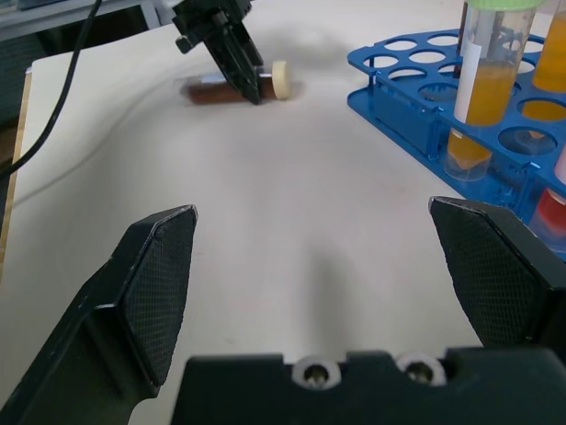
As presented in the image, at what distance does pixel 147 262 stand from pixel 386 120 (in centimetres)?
25.5

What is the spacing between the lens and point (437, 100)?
0.823 feet

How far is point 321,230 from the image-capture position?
8.64 inches

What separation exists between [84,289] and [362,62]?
280 mm

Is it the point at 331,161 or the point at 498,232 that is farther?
the point at 331,161

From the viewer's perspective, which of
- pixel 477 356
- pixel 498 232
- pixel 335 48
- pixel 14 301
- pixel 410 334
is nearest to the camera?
pixel 477 356

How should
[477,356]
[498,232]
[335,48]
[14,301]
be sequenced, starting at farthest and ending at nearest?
[335,48] > [14,301] > [498,232] > [477,356]

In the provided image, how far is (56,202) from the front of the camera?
26.9cm

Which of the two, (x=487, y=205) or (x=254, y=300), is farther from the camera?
(x=254, y=300)

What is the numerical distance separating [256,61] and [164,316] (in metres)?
0.316

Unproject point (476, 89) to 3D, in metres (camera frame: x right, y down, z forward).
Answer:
(0.110, -0.070, 0.204)

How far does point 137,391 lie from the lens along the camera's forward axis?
6.9 cm

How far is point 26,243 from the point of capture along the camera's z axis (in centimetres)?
24.0

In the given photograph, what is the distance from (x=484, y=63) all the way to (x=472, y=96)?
0.019m

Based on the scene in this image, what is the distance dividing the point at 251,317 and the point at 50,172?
0.755ft

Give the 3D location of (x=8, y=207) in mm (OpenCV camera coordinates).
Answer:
(-209, -4, 273)

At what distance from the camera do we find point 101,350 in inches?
2.39

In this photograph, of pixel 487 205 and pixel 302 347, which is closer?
pixel 487 205

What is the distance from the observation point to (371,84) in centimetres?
30.8

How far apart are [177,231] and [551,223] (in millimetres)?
196

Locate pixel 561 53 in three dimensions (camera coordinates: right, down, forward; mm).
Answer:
(168, -95, 216)

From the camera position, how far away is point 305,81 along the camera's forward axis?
1.206 ft

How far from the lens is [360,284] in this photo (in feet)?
0.619
